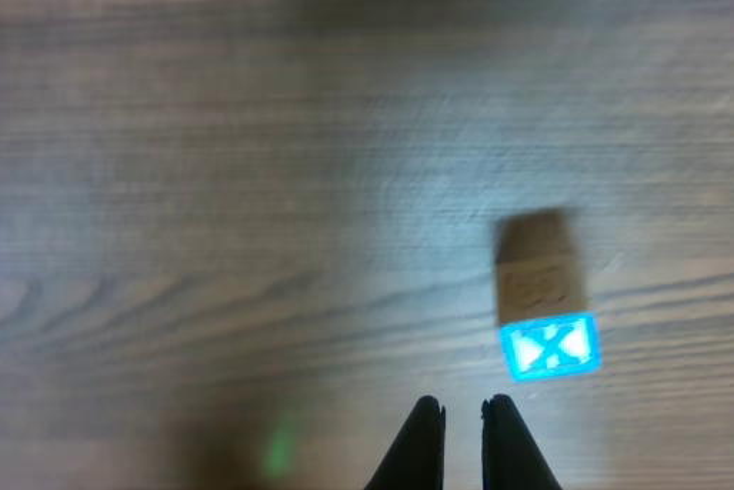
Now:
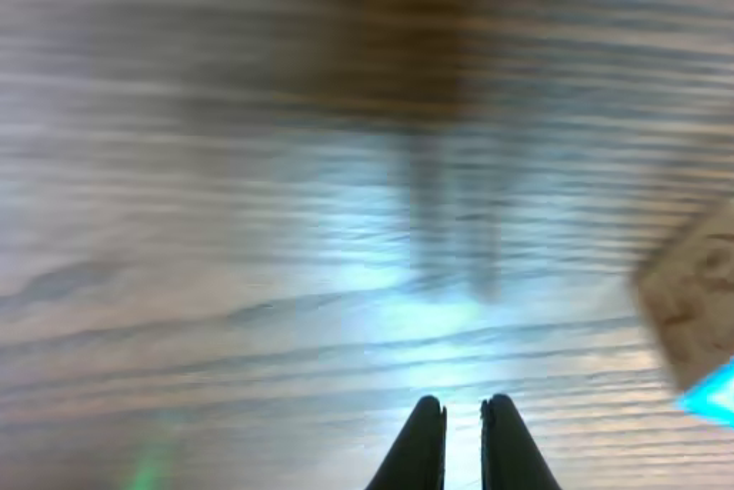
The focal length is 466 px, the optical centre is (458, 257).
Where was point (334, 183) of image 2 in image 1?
[438, 222]
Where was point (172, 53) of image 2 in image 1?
[358, 165]
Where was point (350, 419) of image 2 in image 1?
[444, 368]
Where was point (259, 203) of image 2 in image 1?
[396, 235]
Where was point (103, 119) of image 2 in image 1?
[319, 198]
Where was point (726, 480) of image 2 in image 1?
[718, 409]
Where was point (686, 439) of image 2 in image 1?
[679, 375]
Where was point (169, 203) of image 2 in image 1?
[347, 238]
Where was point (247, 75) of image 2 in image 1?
[395, 172]
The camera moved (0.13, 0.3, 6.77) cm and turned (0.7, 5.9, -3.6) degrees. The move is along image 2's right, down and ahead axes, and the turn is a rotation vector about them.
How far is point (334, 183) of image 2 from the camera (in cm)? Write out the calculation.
Same point in image 1: (438, 222)
Lens distortion: small
With the camera's turn undone = (438, 222) rotated by (-0.7, -5.9, 3.6) degrees = (392, 225)
Disparity in x = 392 - 334 = 58 px
Pixels from centre = 392 - 458 = -66 px
Depth = (focal length * move right - pixels from centre * move ahead) / disparity = (466 * 0.13 - (-66) * 6.77) / 58 = (60.58 - (-446.82)) / 58 = 507.4 / 58 = 8.7 cm
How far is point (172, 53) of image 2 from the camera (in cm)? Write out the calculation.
Same point in image 1: (358, 165)
Lens distortion: small
With the camera's turn undone = (358, 165) rotated by (-0.7, -5.9, 3.6) degrees = (313, 161)
Disparity in x = 313 - 172 = 141 px
Pixels from centre = 313 - 458 = -145 px
Depth = (focal length * move right - pixels from centre * move ahead) / disparity = (466 * 0.13 - (-145) * 6.77) / 141 = (60.58 - (-981.65)) / 141 = 1042.23 / 141 = 7.4 cm
